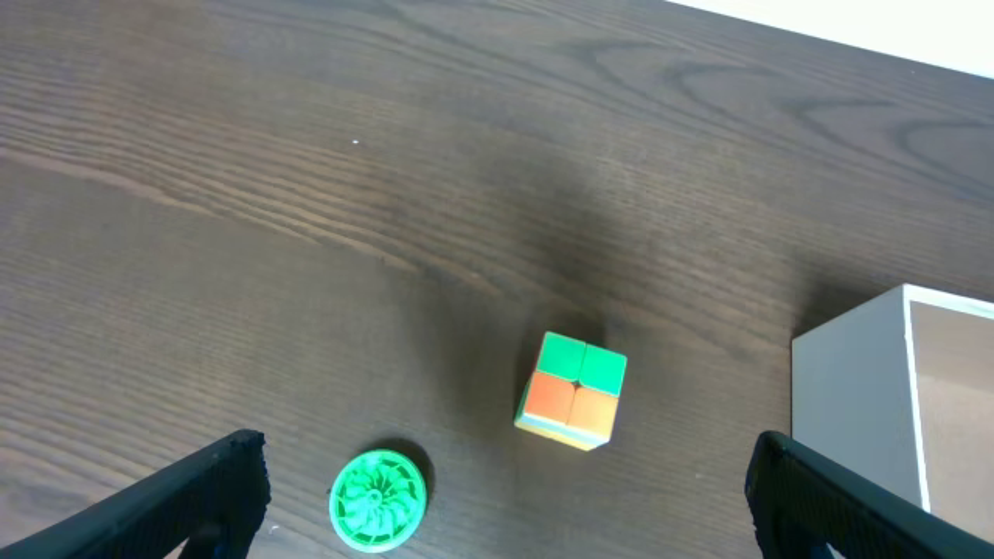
> From the camera's perspective on the wrist, up or down to point at the green disc at (x=378, y=497)?
Down.
> Along the approach direction, how far is the green disc at (x=378, y=497) past the fingertips?
Approx. 12.2 centimeters.
> The green disc at (x=378, y=497) - right of the hand or not?
No.
